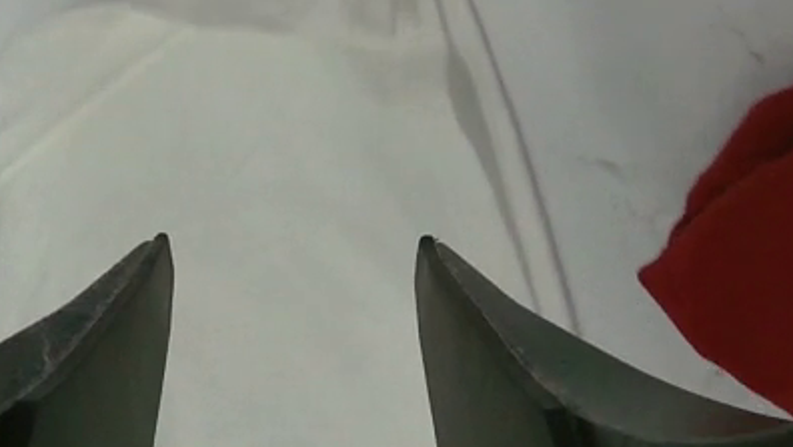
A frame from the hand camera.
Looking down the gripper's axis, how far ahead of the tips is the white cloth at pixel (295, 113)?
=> about 128 mm
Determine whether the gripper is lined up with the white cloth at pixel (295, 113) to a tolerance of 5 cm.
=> nope
